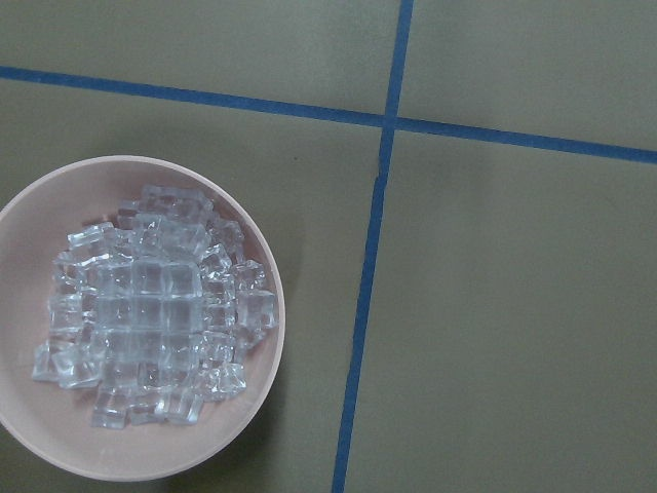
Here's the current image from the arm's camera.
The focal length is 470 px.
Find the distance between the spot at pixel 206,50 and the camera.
38.7 centimeters
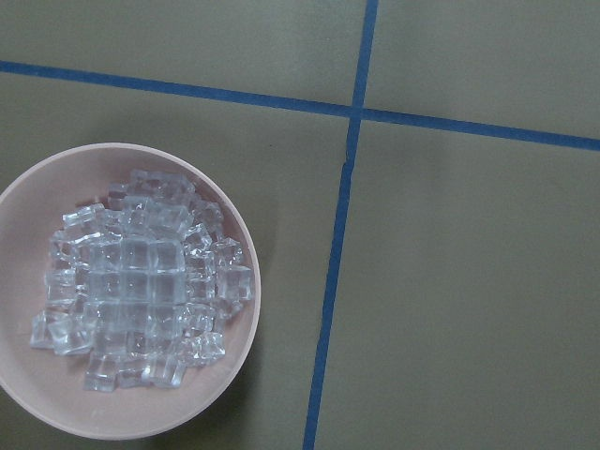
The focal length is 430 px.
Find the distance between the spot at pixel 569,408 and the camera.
38.1 centimeters
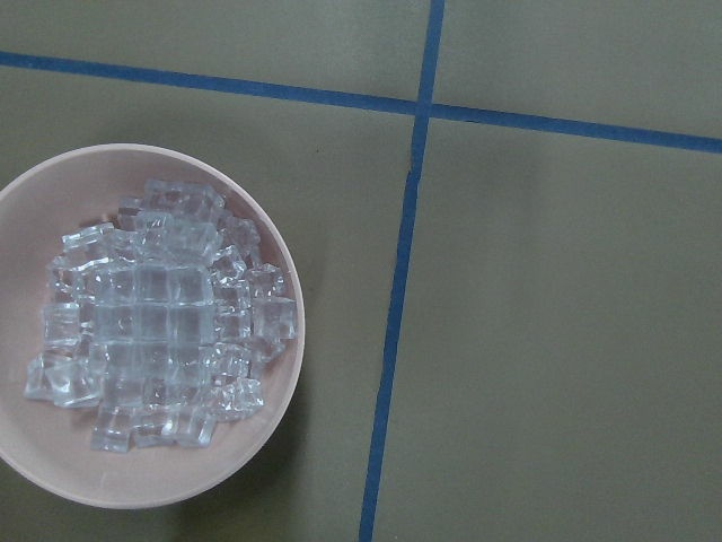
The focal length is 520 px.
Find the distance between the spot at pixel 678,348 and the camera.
37.4 centimeters
